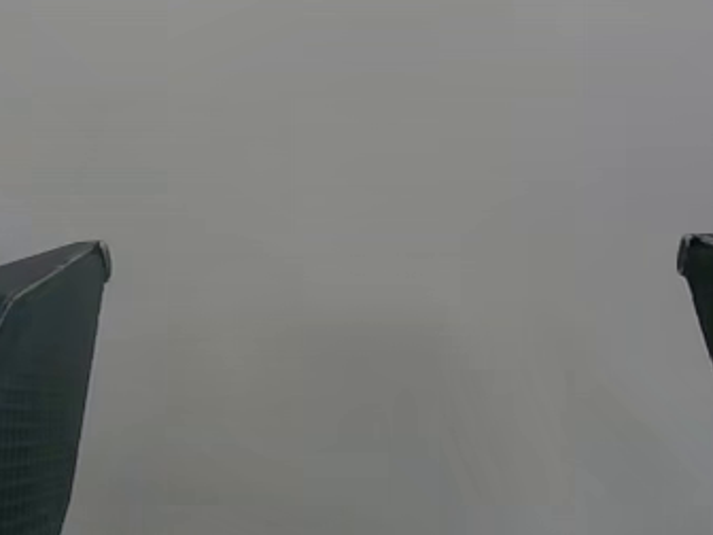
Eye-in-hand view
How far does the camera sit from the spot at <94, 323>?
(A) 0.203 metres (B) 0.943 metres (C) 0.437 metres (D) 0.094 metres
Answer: D
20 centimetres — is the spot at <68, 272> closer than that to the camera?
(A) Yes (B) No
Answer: A
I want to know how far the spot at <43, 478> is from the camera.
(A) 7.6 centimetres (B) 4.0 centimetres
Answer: A
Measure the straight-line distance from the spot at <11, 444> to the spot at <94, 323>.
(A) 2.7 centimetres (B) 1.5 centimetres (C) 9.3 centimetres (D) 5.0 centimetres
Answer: A
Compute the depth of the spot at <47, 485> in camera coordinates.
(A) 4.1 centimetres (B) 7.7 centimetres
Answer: B
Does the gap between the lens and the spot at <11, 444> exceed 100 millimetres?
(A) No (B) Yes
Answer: A
